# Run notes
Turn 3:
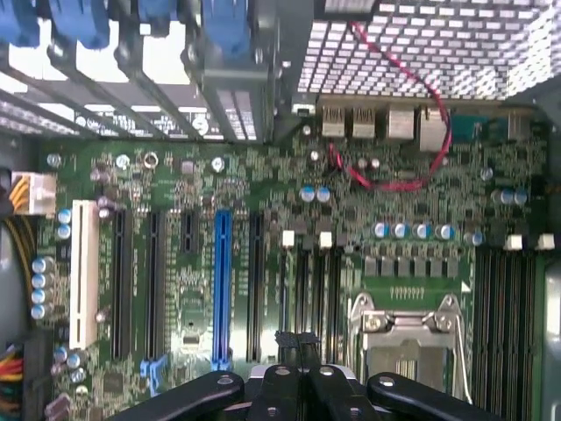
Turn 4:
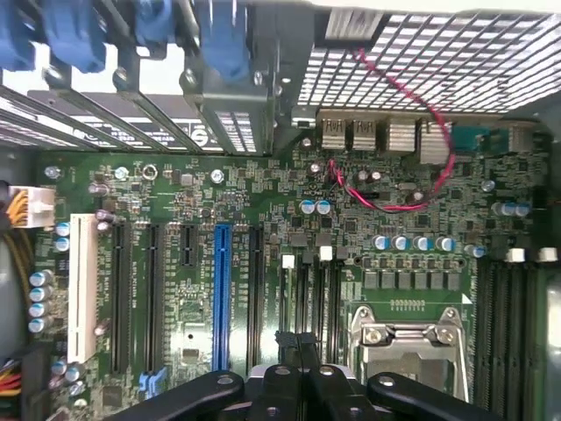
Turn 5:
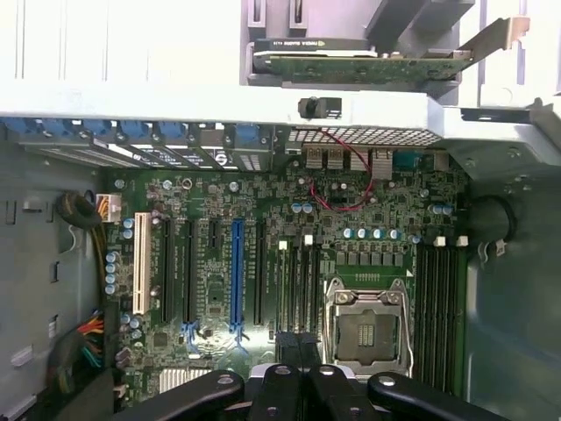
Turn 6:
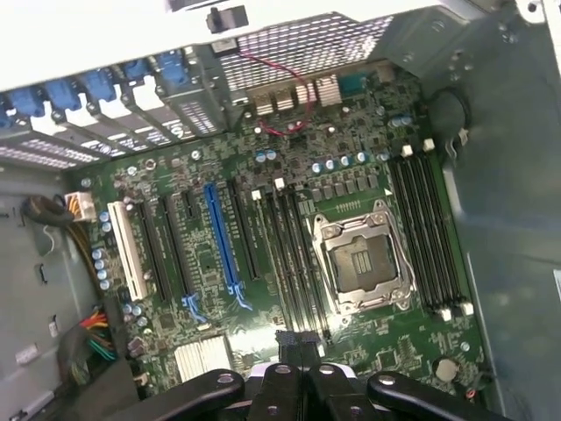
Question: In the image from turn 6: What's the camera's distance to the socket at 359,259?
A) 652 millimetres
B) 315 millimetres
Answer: B)

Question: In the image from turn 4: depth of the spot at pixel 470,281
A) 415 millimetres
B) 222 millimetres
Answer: B)

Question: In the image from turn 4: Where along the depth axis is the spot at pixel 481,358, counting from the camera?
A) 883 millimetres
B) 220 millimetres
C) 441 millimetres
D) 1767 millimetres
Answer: B)

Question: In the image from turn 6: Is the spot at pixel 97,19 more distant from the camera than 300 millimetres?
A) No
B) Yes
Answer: A)

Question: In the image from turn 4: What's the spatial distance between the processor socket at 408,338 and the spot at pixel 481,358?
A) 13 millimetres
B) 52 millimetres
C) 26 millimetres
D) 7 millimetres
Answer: B)

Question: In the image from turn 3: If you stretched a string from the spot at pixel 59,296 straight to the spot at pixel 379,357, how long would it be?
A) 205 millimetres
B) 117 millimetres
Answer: A)

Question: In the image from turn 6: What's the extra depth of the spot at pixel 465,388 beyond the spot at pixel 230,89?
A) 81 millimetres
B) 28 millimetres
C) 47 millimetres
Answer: C)

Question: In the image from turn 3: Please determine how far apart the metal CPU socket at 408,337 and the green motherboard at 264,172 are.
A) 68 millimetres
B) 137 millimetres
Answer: B)

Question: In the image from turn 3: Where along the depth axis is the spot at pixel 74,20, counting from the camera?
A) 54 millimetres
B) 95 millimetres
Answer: B)

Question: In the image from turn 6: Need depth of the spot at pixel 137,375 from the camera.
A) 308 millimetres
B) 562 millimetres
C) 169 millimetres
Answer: A)

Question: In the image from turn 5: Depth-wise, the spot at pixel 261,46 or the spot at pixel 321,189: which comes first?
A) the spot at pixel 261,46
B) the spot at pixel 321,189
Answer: A)

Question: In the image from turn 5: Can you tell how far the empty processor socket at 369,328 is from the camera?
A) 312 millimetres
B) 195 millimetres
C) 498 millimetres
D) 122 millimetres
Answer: A)

